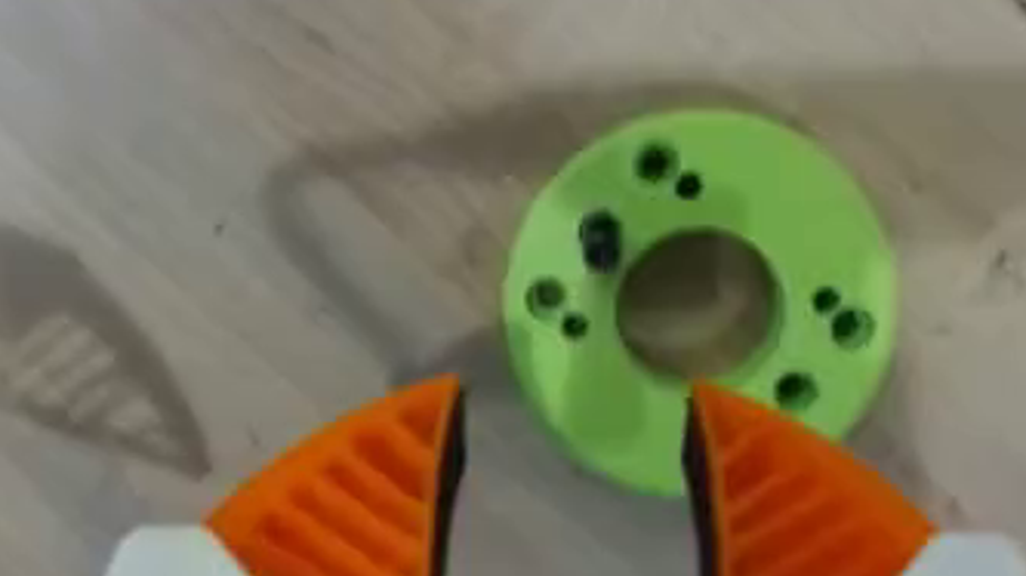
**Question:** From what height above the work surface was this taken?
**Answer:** about 27.4 centimetres

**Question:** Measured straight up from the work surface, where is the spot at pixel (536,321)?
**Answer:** about 1.8 centimetres

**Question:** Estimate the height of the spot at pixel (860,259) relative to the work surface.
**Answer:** about 2.1 centimetres

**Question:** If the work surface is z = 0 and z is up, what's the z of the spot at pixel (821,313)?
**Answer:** about 2.0 centimetres

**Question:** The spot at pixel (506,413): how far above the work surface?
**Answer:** about 0.0 centimetres

